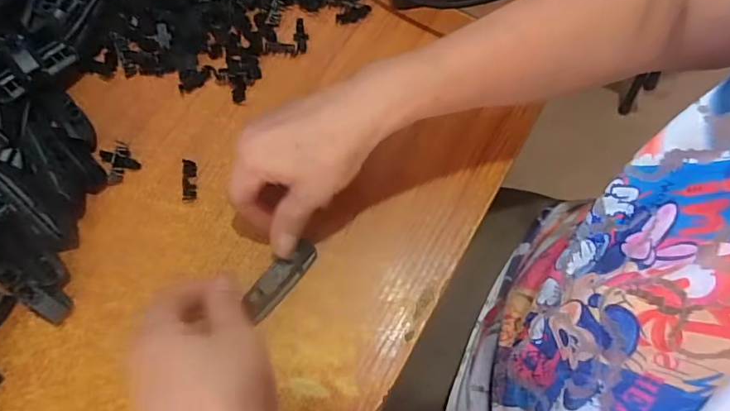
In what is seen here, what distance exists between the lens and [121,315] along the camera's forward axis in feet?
1.172

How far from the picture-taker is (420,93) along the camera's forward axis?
0.961ft

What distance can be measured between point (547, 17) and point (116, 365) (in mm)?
380

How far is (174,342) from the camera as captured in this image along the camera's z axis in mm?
263

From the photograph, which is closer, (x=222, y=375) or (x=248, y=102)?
(x=222, y=375)

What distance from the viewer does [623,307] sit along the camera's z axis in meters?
0.231

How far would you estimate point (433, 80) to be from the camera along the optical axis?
0.293 meters

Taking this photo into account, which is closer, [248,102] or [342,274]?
[342,274]

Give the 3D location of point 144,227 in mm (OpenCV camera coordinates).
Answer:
(-175, 17, 381)

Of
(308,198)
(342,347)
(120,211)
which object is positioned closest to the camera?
(308,198)

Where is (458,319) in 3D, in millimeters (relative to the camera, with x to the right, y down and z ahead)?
(90, 109, 455)

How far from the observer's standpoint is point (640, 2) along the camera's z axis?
0.958 feet

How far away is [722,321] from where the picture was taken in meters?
0.198

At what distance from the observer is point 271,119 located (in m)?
0.304

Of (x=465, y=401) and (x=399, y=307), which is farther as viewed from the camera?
(x=465, y=401)

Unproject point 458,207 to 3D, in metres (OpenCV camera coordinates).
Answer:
(0.075, 0.001, 0.382)

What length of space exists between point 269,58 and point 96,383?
0.298 metres

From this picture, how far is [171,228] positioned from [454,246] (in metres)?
0.225

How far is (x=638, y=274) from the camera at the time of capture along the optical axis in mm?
230

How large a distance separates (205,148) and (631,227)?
323mm

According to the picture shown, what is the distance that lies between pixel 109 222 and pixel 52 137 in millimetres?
77

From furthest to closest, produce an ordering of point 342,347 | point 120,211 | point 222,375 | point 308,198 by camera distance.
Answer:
point 120,211
point 342,347
point 308,198
point 222,375

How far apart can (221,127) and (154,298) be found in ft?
0.495
